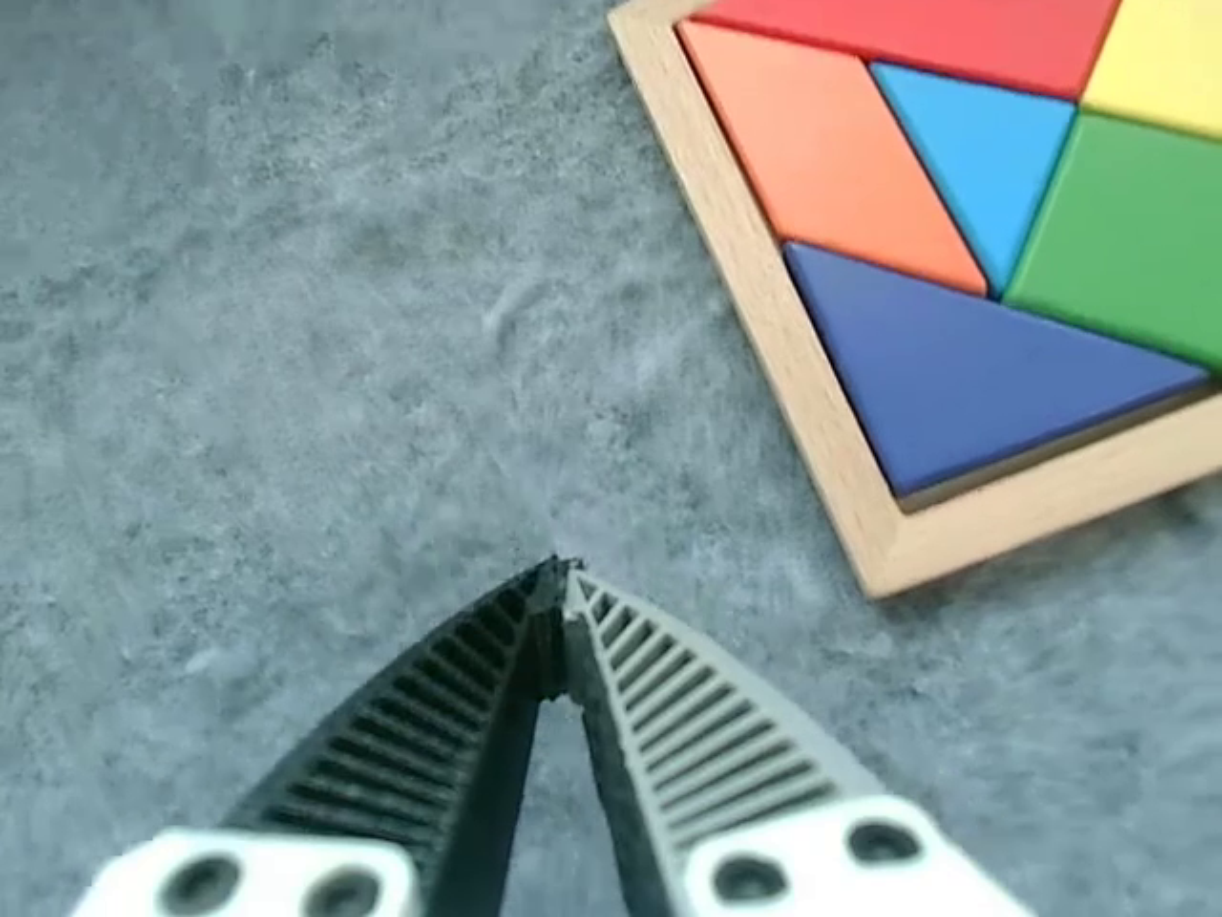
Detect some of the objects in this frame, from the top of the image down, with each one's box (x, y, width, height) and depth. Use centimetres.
1. yellow puzzle block: [1083, 0, 139, 139], 13.8 cm
2. wooden puzzle tray: [609, 0, 613, 596], 13.8 cm
3. orange parallelogram block: [678, 21, 309, 273], 14.8 cm
4. blue triangle block: [871, 63, 204, 229], 14.0 cm
5. green square block: [1004, 113, 218, 260], 13.2 cm
6. blue triangle block: [785, 243, 424, 254], 13.4 cm

